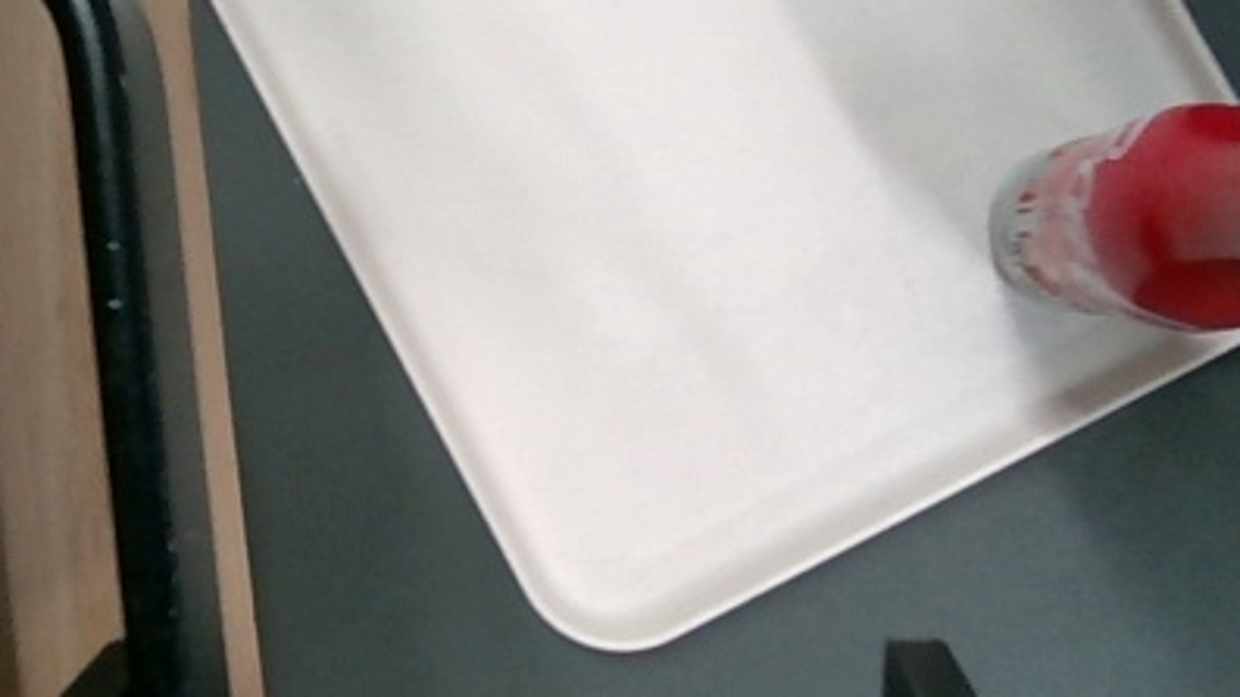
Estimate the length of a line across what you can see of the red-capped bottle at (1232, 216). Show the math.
True span: about 4.8 cm
Edges: (1232, 107), (1232, 326)
Span in pixels = 326 - 107 = 219 px
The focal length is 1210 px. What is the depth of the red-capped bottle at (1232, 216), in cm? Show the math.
Depth = focal length * true span / span in pixels = 1210 * 4.8 / 219 = 26.5 cm
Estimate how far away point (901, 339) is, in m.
0.39
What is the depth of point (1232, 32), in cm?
38.4
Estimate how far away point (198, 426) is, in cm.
13.8
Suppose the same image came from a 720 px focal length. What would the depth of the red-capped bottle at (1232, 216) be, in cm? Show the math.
Depth = focal length * true span / span in pixels = 720 * 4.8 / 219 = 15.8 cm
